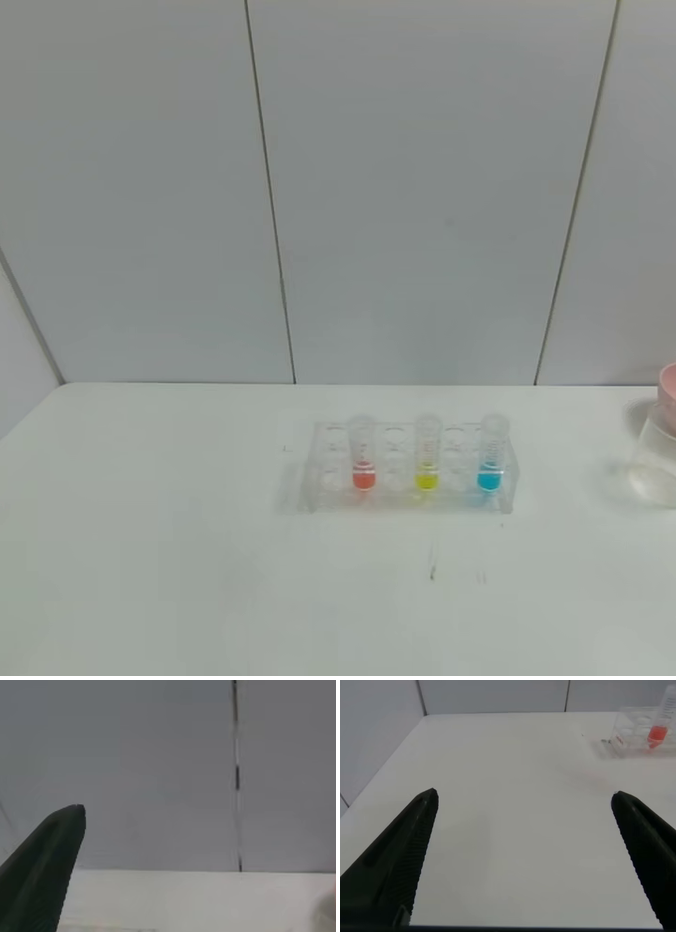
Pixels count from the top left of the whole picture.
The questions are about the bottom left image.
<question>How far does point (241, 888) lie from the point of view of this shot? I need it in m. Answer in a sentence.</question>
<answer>The camera sees point (241, 888) at a depth of 0.594 meters.</answer>
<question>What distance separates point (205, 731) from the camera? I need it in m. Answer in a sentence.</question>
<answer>The distance between the lens and point (205, 731) is 0.495 meters.</answer>
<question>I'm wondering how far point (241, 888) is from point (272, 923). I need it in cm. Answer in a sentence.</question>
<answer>The actual distance between point (272, 923) and point (241, 888) is close to 8.2 centimeters.</answer>
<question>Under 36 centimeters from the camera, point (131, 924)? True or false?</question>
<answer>False</answer>
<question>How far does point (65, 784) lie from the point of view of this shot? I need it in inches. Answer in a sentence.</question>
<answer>Point (65, 784) lies at roughly 23.1 inches from the camera.</answer>
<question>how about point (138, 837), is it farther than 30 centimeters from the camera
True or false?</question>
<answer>True</answer>
